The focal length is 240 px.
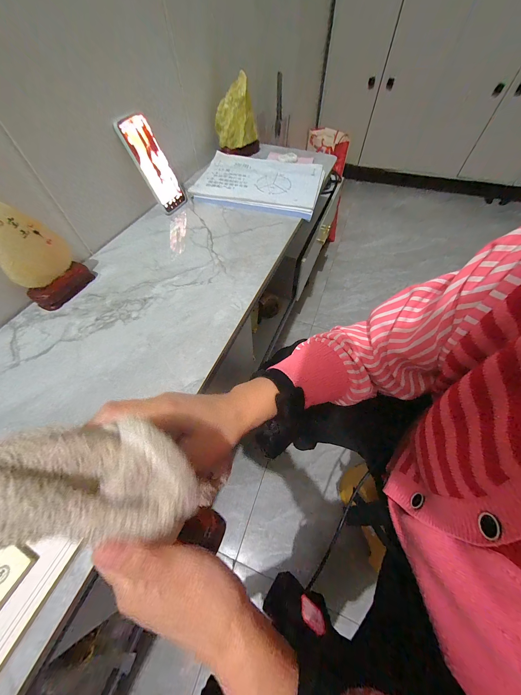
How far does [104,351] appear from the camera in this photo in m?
0.34

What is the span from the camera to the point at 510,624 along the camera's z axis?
16.3 cm

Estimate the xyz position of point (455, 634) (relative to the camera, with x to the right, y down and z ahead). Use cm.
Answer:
(16.6, 24.4, 20.1)

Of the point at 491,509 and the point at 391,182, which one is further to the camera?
the point at 391,182

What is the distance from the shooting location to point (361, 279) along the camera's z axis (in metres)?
1.18

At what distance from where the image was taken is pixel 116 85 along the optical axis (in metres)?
0.51

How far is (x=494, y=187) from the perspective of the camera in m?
1.63

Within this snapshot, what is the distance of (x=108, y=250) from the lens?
471 mm

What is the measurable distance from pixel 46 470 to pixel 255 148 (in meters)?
0.91

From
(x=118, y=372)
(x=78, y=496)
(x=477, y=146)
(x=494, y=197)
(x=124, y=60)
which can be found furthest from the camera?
(x=494, y=197)

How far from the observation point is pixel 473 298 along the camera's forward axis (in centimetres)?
19.5

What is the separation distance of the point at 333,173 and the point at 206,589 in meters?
1.27

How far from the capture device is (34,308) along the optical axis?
0.39 meters

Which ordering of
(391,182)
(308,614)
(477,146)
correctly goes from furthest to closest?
(391,182)
(477,146)
(308,614)

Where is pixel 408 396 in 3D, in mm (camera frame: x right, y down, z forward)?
(182, 60, 291)

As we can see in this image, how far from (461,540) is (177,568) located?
0.23 metres

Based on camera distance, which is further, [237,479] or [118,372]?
[237,479]

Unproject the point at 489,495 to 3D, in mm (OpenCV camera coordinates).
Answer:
(177, 114, 183)

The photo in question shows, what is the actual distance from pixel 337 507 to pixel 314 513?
6.3 cm

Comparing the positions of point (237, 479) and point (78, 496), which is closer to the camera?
point (78, 496)

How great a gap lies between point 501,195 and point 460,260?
93.8cm

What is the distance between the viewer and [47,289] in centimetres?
37.6

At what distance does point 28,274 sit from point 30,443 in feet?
1.15
